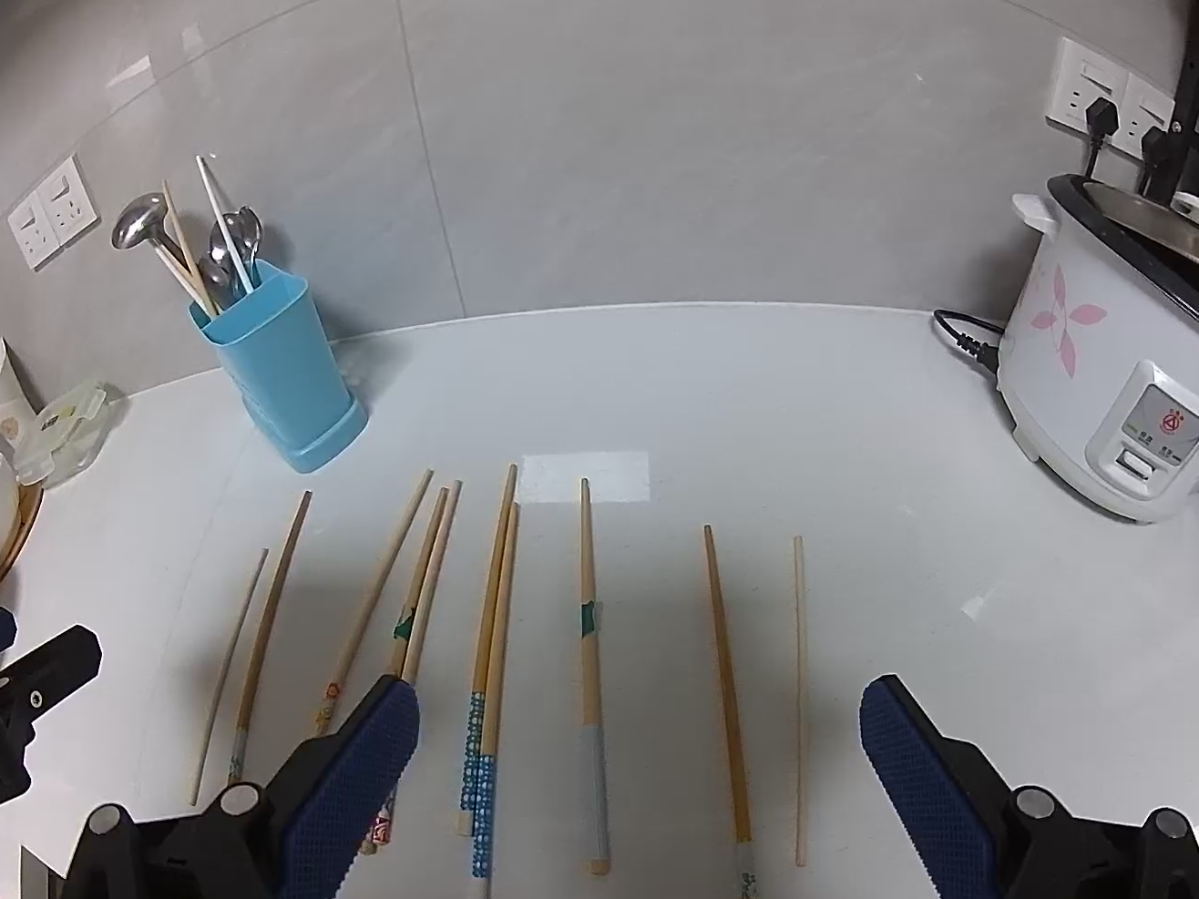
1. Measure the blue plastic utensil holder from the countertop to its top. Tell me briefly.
The blue plastic utensil holder stands 5.3 in high.
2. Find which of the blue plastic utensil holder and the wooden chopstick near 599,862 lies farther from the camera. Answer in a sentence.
In terms of distance to the camera, between the blue plastic utensil holder and the wooden chopstick near 599,862 the larger belongs to the blue plastic utensil holder.
